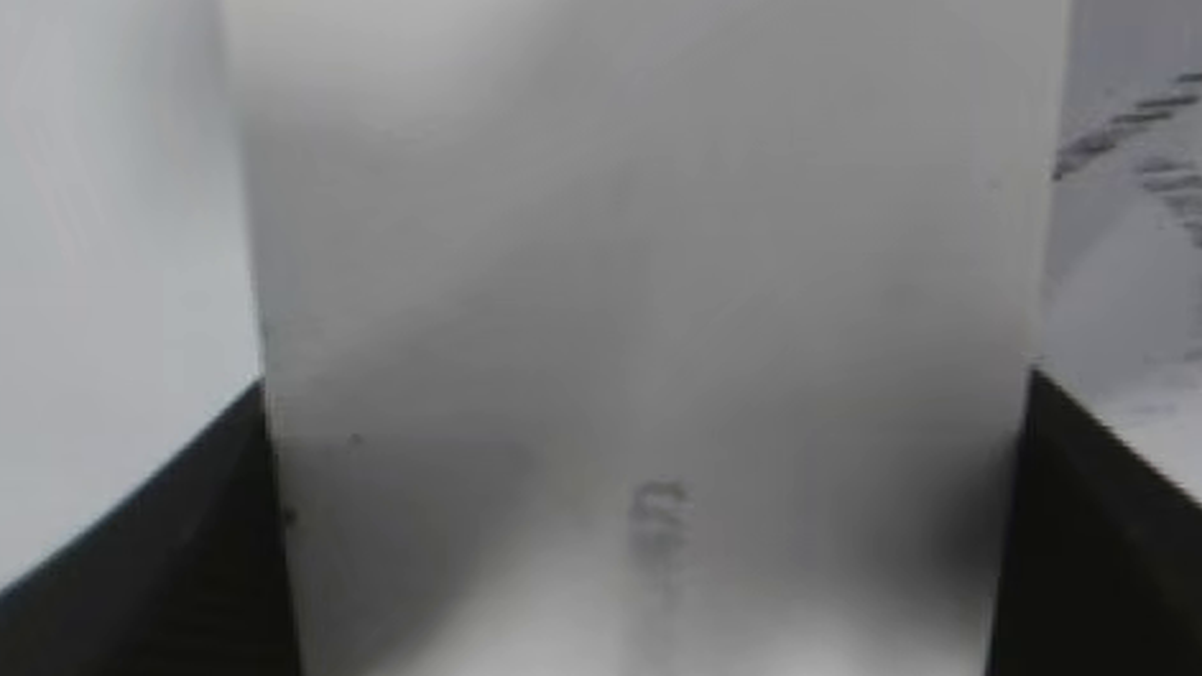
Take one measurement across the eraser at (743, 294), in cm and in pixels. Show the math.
Physical span: about 6.0 cm
Opposite edges: (256, 294), (1037, 294)
Span in pixels = 1037 - 256 = 781 px
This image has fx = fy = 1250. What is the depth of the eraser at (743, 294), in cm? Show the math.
Depth = focal length * physical span / span in pixels = 1250 * 6.0 / 781 = 9.6 cm
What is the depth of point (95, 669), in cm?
7.2
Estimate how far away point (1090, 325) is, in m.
0.137
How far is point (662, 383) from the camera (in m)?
0.098
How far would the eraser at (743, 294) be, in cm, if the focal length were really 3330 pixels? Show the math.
Depth = focal length * physical span / span in pixels = 3330 * 6.0 / 781 = 25.6 cm
